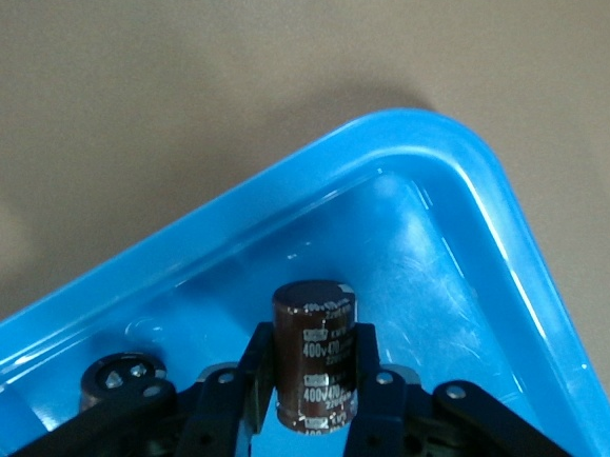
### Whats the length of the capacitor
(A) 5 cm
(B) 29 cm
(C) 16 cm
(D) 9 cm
A

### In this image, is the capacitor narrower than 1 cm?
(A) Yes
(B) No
B

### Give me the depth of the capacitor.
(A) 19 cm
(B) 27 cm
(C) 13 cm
C

